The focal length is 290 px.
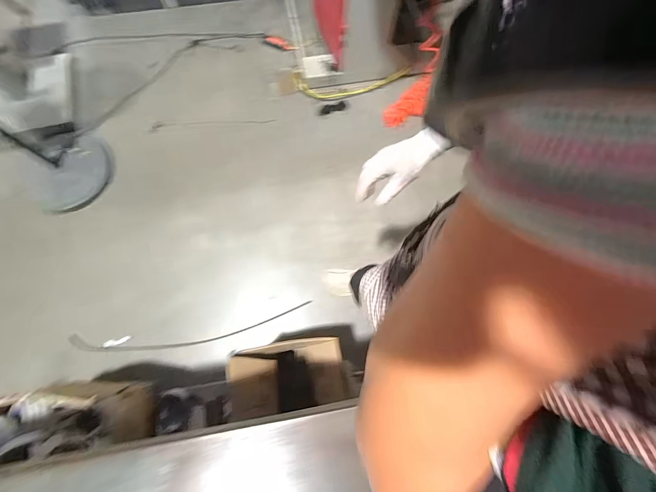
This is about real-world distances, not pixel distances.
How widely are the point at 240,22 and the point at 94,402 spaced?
1.80m

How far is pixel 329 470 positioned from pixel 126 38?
84.67 inches

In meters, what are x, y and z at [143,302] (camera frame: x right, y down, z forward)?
(-0.744, 0.227, 1.190)

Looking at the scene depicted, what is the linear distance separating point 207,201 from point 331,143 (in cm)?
66.1

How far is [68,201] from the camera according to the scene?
4.189 ft

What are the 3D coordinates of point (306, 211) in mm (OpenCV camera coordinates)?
(-100, -155, 1343)

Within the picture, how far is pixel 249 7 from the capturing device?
5.318 ft

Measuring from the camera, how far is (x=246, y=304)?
3.932ft

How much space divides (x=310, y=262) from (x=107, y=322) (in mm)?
836

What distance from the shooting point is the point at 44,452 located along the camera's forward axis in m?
0.68

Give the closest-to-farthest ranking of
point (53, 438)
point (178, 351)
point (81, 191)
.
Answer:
point (53, 438) < point (178, 351) < point (81, 191)

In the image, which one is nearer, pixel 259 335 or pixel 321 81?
pixel 259 335

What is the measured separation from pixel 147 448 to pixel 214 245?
3.078 feet

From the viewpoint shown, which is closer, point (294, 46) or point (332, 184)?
point (332, 184)

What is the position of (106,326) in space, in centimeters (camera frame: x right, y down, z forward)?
(-87.2, 31.8, 116.3)

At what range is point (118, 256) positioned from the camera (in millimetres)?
1282

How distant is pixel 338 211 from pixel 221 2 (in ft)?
4.52

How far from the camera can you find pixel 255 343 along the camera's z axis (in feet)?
3.70

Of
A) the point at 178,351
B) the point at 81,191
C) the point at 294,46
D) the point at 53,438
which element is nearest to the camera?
the point at 53,438

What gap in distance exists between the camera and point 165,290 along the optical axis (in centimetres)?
119.7

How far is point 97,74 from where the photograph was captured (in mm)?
1609

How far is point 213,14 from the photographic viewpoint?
1.61 meters
